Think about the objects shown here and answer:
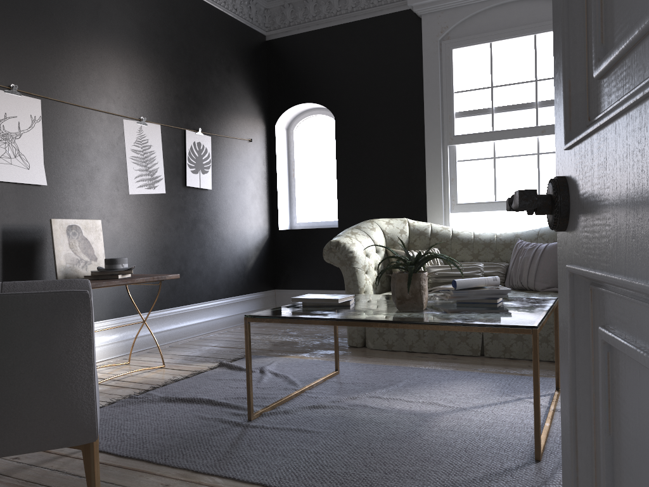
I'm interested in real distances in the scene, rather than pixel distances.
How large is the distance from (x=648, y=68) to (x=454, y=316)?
2.19 m

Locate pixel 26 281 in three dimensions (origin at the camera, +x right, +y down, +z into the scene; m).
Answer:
(-1.35, 0.12, 2.55)

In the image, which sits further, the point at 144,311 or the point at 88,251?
the point at 144,311

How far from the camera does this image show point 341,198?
669 cm

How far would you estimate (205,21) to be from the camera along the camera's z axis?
5.99 meters

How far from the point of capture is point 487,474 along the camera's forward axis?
2.21 m

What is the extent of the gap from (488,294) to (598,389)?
243cm

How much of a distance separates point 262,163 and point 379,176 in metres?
1.50

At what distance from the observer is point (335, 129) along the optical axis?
21.9ft

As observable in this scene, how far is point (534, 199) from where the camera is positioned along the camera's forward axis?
647 mm

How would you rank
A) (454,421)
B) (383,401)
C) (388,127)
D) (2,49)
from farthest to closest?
(388,127)
(2,49)
(383,401)
(454,421)

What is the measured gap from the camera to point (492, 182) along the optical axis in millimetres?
5874

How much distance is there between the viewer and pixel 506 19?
5.69 metres

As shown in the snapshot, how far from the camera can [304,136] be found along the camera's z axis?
7.26m

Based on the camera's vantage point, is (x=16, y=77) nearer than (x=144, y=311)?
Yes

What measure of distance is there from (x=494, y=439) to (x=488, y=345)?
181cm

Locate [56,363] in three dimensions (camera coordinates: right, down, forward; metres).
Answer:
(-0.92, 0.37, 1.92)

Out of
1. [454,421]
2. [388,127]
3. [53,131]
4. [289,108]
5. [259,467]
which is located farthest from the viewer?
[289,108]

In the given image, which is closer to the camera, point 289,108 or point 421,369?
point 421,369

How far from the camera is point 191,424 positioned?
293cm

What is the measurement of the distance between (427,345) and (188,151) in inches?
121

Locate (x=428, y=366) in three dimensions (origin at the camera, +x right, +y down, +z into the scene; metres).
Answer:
(0.75, 0.81, 4.07)

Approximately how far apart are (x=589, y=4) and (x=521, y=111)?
5338mm
